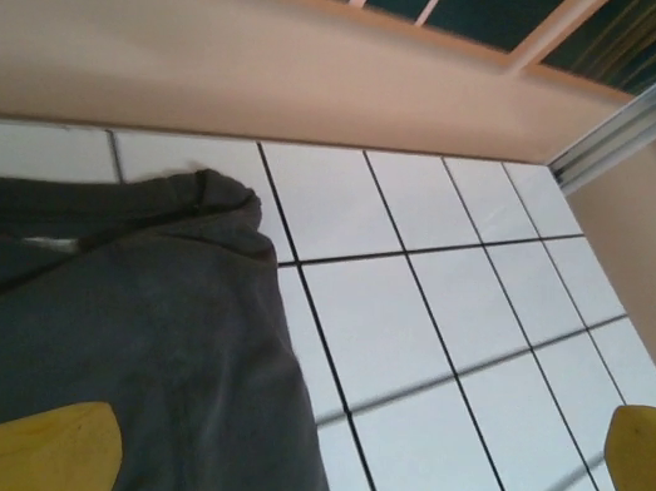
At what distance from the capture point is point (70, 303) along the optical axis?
0.244 m

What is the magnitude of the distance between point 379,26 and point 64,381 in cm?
27.0

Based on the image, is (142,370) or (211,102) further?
(211,102)

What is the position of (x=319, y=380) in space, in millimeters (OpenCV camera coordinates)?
(-5, 80, 296)

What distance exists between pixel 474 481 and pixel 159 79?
320mm

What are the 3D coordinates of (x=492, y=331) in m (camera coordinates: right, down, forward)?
(0.134, 0.070, 0.396)

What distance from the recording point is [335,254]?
1.144 ft

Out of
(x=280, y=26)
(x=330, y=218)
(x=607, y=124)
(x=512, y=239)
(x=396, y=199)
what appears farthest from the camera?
(x=607, y=124)

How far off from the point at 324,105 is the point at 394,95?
6.0 centimetres

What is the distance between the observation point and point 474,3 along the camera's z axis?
1.086 feet

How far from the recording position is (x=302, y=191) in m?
0.362

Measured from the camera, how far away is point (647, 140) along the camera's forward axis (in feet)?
1.853

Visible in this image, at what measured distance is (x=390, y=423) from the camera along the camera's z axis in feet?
1.005

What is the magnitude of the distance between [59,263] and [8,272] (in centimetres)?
2.1

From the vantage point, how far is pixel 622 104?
549 mm

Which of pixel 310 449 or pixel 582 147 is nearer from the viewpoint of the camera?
pixel 310 449

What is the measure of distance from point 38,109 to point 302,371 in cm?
21.1

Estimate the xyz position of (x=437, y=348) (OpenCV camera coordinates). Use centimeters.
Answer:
(7.9, 7.5, 35.6)

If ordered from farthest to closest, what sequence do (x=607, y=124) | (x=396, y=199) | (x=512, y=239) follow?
1. (x=607, y=124)
2. (x=512, y=239)
3. (x=396, y=199)

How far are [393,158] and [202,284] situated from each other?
0.730 ft

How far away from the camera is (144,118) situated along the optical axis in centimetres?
31.8

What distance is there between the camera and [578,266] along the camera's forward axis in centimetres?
51.8

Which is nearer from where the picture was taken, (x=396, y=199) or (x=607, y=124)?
(x=396, y=199)
